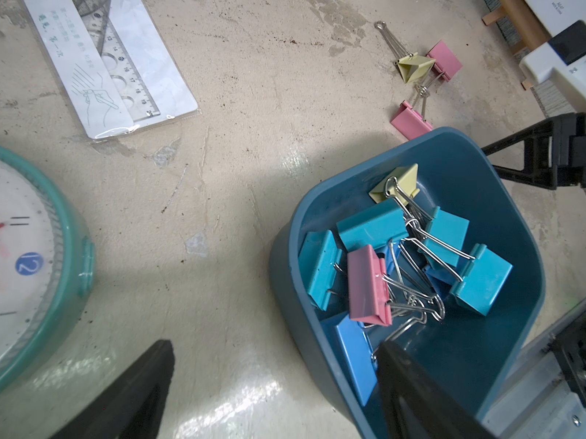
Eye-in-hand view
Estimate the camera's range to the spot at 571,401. 298 mm.
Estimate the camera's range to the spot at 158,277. 153 mm.
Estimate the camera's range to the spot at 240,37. 230 mm.
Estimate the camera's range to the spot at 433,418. 66 mm.
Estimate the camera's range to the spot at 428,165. 268 mm.
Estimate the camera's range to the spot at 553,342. 312 mm.
